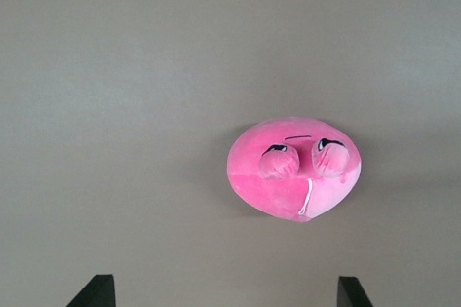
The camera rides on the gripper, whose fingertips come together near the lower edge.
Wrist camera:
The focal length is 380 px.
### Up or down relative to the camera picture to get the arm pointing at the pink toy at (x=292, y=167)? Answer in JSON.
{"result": "up"}

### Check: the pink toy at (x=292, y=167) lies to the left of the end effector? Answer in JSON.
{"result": false}

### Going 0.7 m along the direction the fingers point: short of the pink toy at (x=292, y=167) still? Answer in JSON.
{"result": false}

